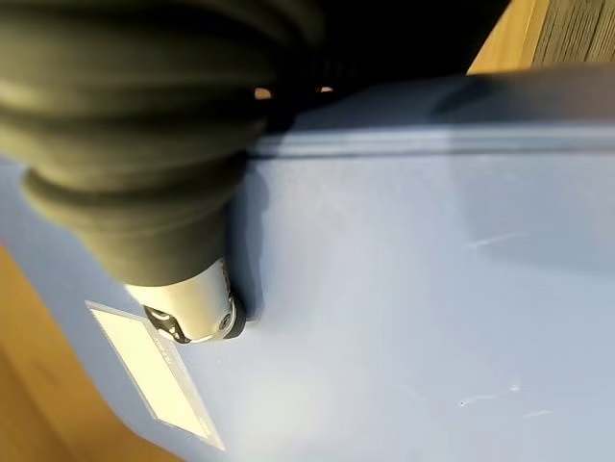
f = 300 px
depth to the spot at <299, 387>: 10cm
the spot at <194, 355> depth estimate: 12cm
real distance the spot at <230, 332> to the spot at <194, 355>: 4cm
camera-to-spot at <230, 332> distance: 9cm
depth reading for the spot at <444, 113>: 5cm
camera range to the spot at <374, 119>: 5cm
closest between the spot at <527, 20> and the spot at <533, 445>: the spot at <533, 445>
